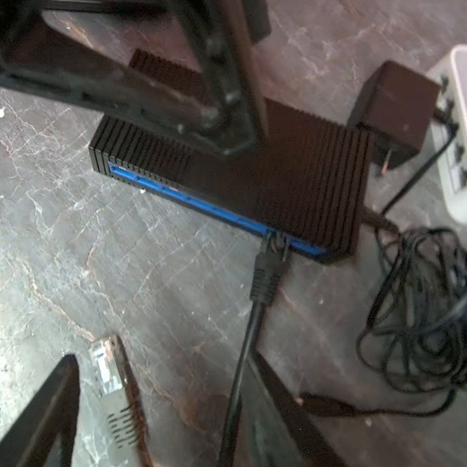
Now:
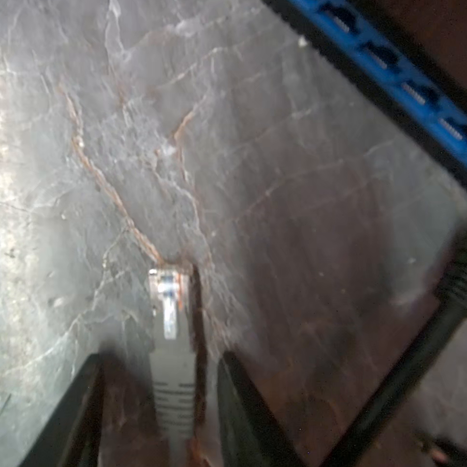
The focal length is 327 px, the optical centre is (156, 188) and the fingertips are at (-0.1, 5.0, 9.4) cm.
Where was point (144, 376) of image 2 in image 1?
[103, 419]
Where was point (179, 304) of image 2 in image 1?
[108, 360]
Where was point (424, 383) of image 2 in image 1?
[278, 359]
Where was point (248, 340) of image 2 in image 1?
[162, 371]
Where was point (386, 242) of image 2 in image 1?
[224, 280]
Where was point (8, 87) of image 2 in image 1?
out of view
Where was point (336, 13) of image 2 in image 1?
[143, 179]
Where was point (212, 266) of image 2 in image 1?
[128, 332]
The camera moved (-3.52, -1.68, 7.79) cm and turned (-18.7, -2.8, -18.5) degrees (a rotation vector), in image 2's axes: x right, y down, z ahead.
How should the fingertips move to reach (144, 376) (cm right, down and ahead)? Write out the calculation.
In image 1: (103, 419)
Lens distortion: small
Corrected for the turn = (103, 419) rotated by (18.7, 2.8, 18.5) degrees = (81, 264)
Shift in y = 264 - 376 = -112 px
Pixels from centre = 264 - 188 = 76 px
Depth = (focal length * move down - pixels from centre * move ahead) / shift = (327 * (-1.68) - 76 * 7.79) / (-112) = (-549.36 - 592.04) / (-112) = -1141.4 / (-112) = 10.2 cm
Right of the camera ≈ -0.4 cm
Down from the camera ≈ 5.5 cm
From the fingertips = (right, down, depth) - fingertips = (-0.4, 5.5, 10.2) - (-0.1, 5.0, 9.4) = (-0.3, 0.5, 0.8) cm
If I closed now, would that point be between the fingertips? yes
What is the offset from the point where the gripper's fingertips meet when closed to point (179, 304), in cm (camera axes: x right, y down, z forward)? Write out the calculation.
In image 1: (108, 360)
Lens distortion: small
Corrected for the turn = (108, 360) rotated by (18.7, 2.8, 18.5) degrees = (97, 222)
Shift in x = 97 - 179 = -82 px
Pixels from centre = 97 - 156 = -59 px
Depth = (focal length * move right - pixels from centre * move ahead) / shift = (327 * (-3.52) - (-59) * 7.79) / (-82) = (-1151.04 - (-459.61)) / (-82) = -691.43 / (-82) = 8.4 cm
Right of the camera ≈ 0.6 cm
Down from the camera ≈ 2.8 cm
From the fingertips = (right, down, depth) - fingertips = (0.6, 2.8, 8.4) - (-0.1, 5.0, 9.4) = (0.7, -2.2, -1.0) cm
If I closed now, would that point be between the fingertips? no
